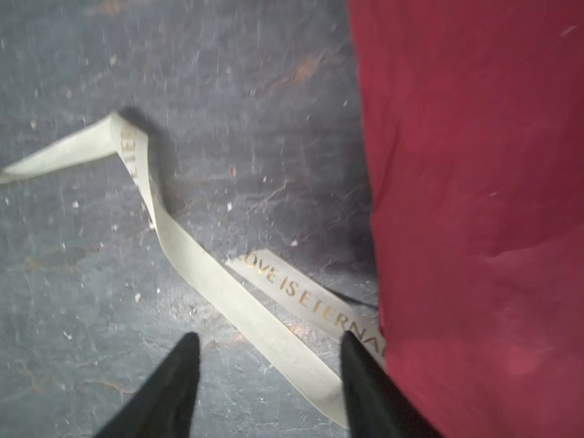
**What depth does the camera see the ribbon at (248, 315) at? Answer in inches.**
About 7.1 inches.

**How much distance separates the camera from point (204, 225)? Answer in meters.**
About 0.180 meters.

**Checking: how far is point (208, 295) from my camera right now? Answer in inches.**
About 7.2 inches.

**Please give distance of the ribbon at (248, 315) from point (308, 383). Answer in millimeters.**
About 61 millimeters.

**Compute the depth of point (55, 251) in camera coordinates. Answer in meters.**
About 0.192 meters.

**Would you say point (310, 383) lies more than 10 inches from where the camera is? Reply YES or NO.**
NO.

